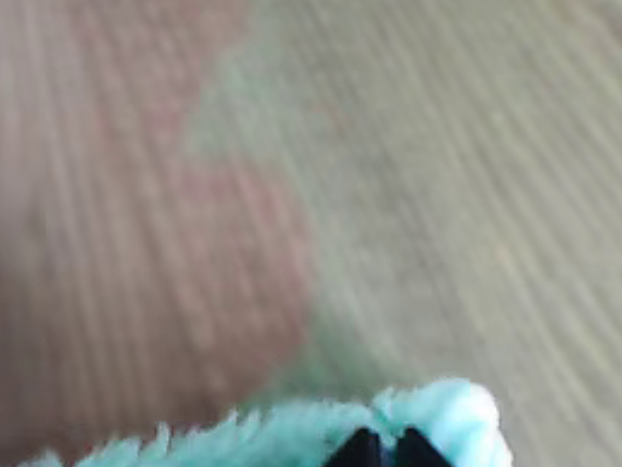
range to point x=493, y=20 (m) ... 0.178
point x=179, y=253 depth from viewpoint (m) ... 0.157
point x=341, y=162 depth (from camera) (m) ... 0.165
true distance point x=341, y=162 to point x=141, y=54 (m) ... 0.036
